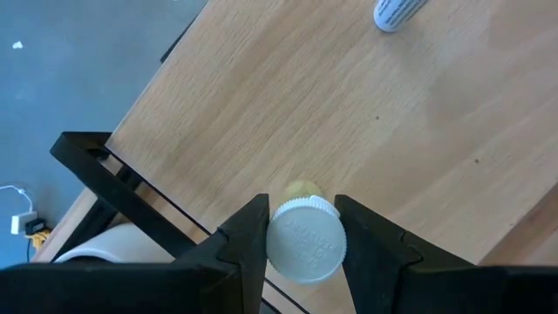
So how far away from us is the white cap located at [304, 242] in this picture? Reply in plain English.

Its depth is about 8.8 cm.

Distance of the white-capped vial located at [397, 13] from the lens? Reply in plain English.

It's roughly 12.1 cm from the lens.

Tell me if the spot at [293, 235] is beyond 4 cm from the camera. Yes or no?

Yes.

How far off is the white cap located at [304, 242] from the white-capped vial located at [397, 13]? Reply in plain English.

Roughly 10.4 cm.

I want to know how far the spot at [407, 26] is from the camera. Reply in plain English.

Looks like 13.7 cm.

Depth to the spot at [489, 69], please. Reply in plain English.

Roughly 13.6 cm from the viewpoint.

